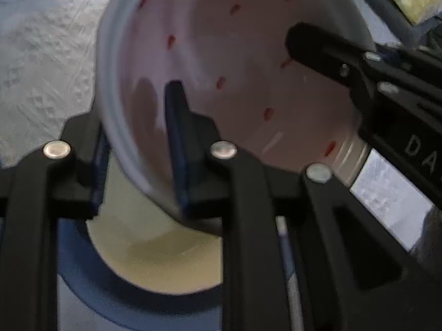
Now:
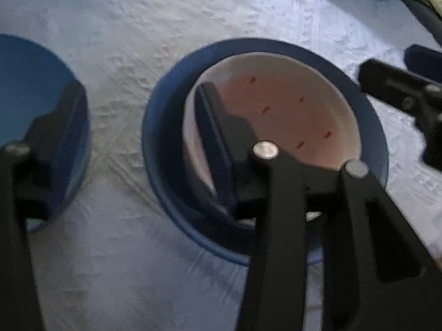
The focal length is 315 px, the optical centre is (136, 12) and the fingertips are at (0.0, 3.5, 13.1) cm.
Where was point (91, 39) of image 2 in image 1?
[10, 76]
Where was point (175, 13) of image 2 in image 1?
[96, 35]
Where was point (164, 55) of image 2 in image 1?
[84, 88]
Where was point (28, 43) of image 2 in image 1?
out of view
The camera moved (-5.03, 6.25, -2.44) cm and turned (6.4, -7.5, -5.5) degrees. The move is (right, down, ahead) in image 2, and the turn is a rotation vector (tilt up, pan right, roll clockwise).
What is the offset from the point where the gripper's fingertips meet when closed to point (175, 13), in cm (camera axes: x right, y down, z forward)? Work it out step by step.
Match in image 1: (96, 35)
Lens distortion: small
Without the rotation = (96, 35) rotated by (-6.4, 7.5, 5.5) degrees = (133, 68)
Shift in y = 68 - 13 = 55 px
Pixels from centre = 68 - 12 = 56 px
Depth = (focal length · move down - pixels from centre · move ahead) / shift = (315 · 6.25 - 56 · (-2.44)) / 55 = (1968.75 - (-136.64)) / 55 = 2105.39 / 55 = 38.3 cm
Right of the camera = (x - centre x) · depth / focal length = (175 - 136) · 38.3 / 315 = 4.7 cm
Down from the camera = (y - centre y) · depth / focal length = (13 - 12) · 38.3 / 315 = 0.1 cm
From the fingertips = (right, down, depth) - fingertips = (4.7, 0.1, 38.3) - (0.0, 3.5, 13.1) = (4.7, -3.4, 25.2) cm
Would the fingertips close on that exact spot? no
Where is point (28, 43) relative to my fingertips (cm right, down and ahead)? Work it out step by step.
Match in image 1: out of view, so can't triangulate
Depth ≈ 26.8 cm
Right of the camera ≈ -9.6 cm
Down from the camera ≈ 2.8 cm
From the fingertips = (right, down, depth) - fingertips = (-9.6, 2.8, 26.8) - (0.0, 3.5, 13.1) = (-9.6, -0.7, 13.7) cm
Would the fingertips close on that exact spot? no
